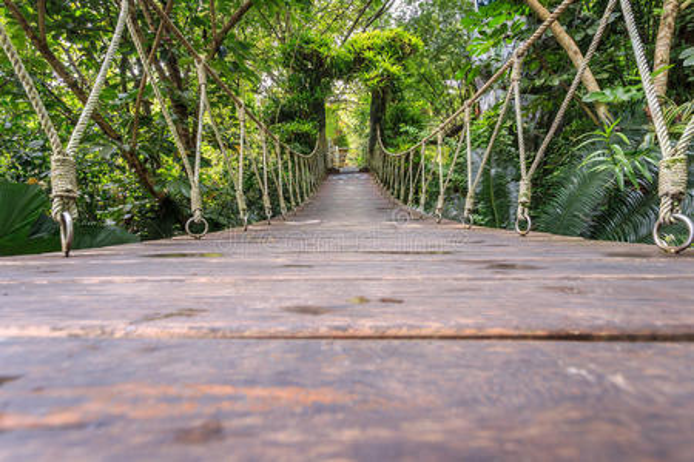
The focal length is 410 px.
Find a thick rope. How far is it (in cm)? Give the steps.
Location: (161, 100)
Edges: (127, 19), (192, 179)
Size in pixels = sqrt((192 - 127)**2 + (179 - 19)**2) = 173 px
Physical size ~ 68.5 cm
Distance = focal length * physical size / size in pixels = 410 * 68.5 / 173 = 162.3 cm
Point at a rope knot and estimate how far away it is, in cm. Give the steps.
Location: (64, 185)
Edges: (59, 216), (62, 156)
Size in pixels = sqrt((62 - 59)**2 + (216 - 156)**2) = 60 px
Physical size ~ 16.0 cm
Distance = focal length * physical size / size in pixels = 410 * 16.0 / 60 = 109.3 cm
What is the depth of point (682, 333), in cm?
62.8
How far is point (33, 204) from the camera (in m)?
1.654
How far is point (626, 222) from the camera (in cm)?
223.4
